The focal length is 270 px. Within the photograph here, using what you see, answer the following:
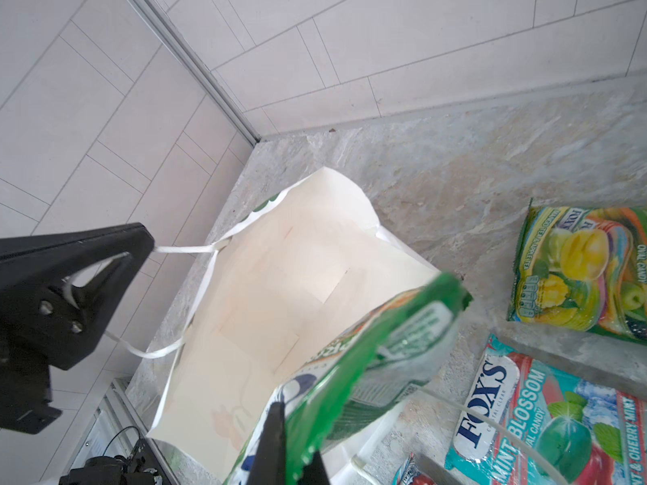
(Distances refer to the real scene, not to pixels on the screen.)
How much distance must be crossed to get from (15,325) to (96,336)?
0.04m

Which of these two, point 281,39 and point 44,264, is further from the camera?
point 281,39

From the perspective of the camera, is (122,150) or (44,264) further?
(122,150)

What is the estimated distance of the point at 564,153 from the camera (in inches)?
15.34

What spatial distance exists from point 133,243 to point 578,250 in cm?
38.7

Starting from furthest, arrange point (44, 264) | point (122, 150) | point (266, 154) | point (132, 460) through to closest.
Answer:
point (266, 154)
point (122, 150)
point (132, 460)
point (44, 264)

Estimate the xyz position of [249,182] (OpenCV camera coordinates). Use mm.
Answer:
(-202, -148, 715)

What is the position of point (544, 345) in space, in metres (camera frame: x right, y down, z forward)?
(0.220, 0.098, 0.303)

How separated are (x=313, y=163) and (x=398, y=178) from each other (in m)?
0.21

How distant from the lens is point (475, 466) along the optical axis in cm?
25.1

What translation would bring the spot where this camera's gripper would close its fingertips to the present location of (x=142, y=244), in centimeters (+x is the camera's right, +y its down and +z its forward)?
(-9.9, -5.5, 6.7)

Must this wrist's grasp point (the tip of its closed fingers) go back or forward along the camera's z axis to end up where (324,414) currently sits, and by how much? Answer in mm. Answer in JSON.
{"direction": "back", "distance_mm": 21}

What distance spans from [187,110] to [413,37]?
52.7 cm

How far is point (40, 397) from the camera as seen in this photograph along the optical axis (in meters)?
0.11

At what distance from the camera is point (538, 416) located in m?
0.25

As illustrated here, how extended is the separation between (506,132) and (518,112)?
1.35 inches

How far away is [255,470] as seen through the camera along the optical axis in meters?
0.06

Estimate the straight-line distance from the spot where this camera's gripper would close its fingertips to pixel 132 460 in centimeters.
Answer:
57.9

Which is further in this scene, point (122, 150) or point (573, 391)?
point (122, 150)

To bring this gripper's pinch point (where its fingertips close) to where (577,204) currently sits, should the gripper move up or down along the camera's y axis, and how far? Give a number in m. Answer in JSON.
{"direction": "up", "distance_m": 0.095}

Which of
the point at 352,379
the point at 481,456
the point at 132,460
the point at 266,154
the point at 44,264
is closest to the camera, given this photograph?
the point at 352,379

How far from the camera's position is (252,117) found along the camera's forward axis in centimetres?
77.7

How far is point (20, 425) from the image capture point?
0.342ft

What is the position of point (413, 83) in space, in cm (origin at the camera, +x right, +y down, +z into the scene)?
(15.4, -26.4, 53.5)

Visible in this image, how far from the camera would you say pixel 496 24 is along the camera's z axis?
0.42 m

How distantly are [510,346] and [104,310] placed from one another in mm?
374

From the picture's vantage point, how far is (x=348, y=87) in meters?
0.59
